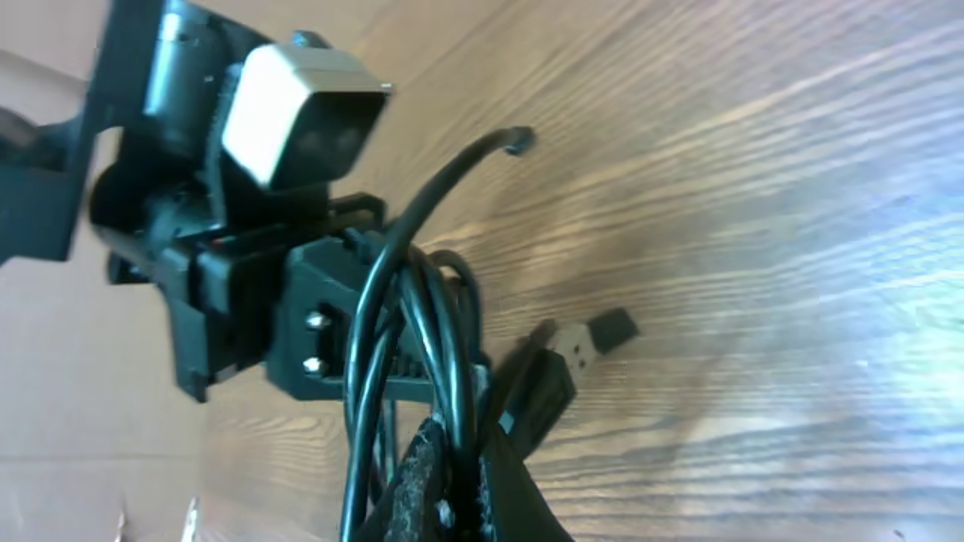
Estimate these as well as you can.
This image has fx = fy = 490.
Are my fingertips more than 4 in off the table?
Yes.
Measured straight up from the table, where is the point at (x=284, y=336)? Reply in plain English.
Measured up from the table, the point at (x=284, y=336) is at 7.5 in.
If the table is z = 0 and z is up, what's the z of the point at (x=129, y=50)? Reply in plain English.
The point at (x=129, y=50) is 10.1 in above the table.
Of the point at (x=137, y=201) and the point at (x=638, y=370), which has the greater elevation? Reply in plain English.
The one that's higher is the point at (x=137, y=201).
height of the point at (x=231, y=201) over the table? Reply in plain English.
Relative to the table, the height of the point at (x=231, y=201) is 8.6 in.
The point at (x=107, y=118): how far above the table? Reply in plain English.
Relative to the table, the height of the point at (x=107, y=118) is 10.2 in.
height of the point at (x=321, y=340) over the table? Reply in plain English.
Measured up from the table, the point at (x=321, y=340) is at 7.1 in.
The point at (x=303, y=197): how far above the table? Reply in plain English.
Measured up from the table, the point at (x=303, y=197) is at 7.6 in.
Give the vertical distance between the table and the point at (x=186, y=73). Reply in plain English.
Measured up from the table, the point at (x=186, y=73) is at 9.3 in.
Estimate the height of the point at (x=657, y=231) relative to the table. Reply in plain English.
Measured up from the table, the point at (x=657, y=231) is at 0.0 in.
